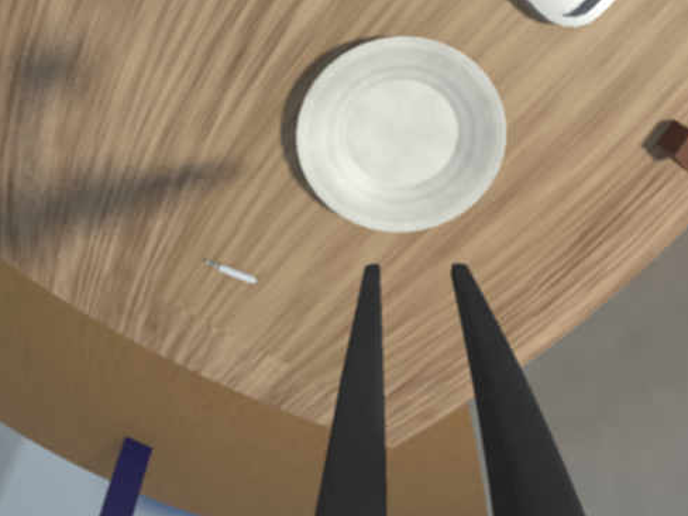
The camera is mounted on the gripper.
1. depth from camera for the point at (502, 191)
Report lengths in cm. A rough figure will do.
About 30 cm
2. From where this photo was taken, how far away is the block near (681, 145), in cm? A rough figure will do.
About 23 cm
3. I want to know how far the plug near (233, 272) is from the point at (308, 458). Report lengths in cm. A rough figure will do.
About 247 cm
4. How far into the scene is the plug near (233, 272), counting from the camera, in cm? A rough figure will do.
About 35 cm
5. What depth does the camera see the plate near (401, 134) at, in cm? A rough figure will do.
About 27 cm
